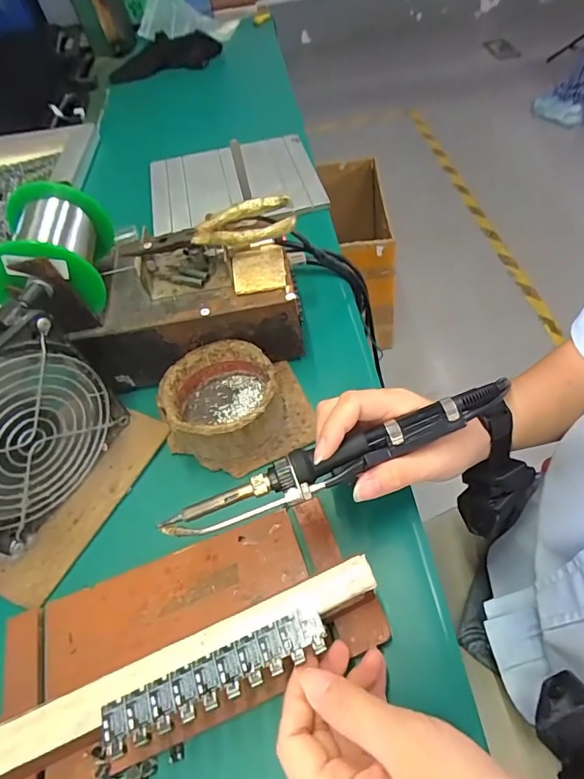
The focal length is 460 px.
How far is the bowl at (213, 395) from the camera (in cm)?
35.0
